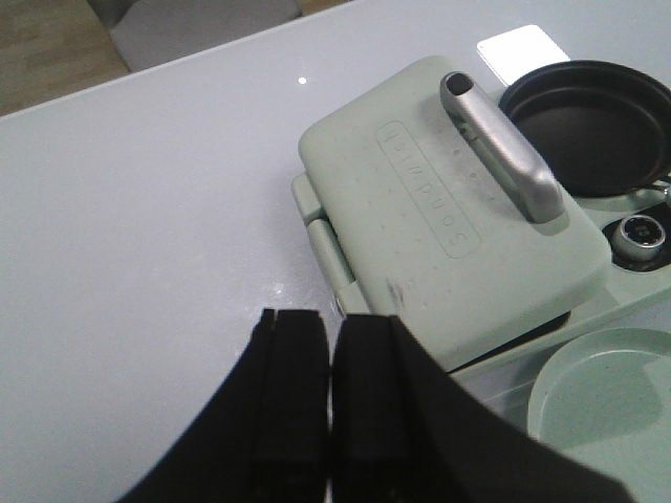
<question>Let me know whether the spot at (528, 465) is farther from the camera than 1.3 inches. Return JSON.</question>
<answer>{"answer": true}</answer>
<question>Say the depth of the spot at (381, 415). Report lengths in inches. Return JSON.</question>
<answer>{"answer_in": 3.3}</answer>
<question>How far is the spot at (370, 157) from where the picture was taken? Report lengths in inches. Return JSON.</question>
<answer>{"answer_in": 17.3}</answer>
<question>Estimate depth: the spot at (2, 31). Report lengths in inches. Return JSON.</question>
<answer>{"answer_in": 96.7}</answer>
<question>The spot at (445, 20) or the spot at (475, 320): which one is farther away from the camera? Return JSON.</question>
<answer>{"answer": "spot at (445, 20)"}</answer>
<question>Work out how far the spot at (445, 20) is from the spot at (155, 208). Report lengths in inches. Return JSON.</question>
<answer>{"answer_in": 18.3}</answer>
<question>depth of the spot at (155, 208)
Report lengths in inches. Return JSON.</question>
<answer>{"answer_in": 23.4}</answer>
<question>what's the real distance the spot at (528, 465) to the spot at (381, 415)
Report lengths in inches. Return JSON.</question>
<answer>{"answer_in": 1.0}</answer>
